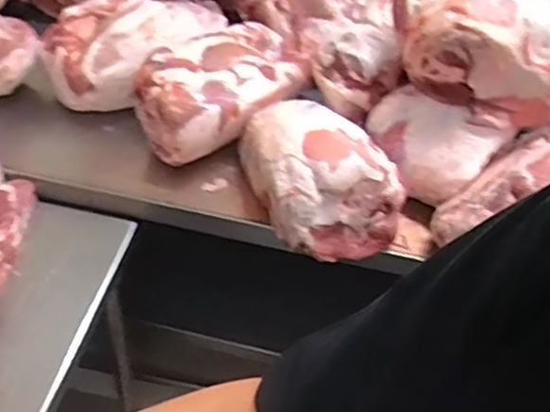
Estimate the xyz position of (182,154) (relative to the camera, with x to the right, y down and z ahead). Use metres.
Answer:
(-0.153, -0.086, 1.061)

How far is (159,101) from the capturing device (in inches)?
41.31

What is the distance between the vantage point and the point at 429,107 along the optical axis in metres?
1.042

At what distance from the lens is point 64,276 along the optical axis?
0.980m

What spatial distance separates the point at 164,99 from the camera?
3.426 ft

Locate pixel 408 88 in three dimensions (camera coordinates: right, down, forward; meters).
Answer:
(0.224, -0.198, 1.089)

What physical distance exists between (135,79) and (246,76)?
188 millimetres

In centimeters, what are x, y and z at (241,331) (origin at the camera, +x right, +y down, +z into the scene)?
(-7.5, 27.9, 140.6)

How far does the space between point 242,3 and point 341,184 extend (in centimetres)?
53.4

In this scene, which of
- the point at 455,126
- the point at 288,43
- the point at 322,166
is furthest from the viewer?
the point at 288,43

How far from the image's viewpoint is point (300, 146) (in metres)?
0.974

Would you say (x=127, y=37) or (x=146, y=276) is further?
(x=146, y=276)

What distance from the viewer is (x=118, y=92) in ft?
3.721

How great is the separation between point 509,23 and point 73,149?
0.763 metres

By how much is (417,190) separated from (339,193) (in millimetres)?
167

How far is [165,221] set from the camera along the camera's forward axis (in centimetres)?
107.2

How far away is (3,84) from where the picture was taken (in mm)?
1117

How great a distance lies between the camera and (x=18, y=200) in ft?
3.390

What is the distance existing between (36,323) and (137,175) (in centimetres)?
34.6

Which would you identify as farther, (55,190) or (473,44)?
(55,190)

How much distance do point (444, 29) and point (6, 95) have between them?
749mm

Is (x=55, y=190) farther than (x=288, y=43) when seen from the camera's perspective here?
No

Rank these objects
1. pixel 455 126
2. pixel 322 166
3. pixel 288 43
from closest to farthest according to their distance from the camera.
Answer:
pixel 322 166 → pixel 455 126 → pixel 288 43
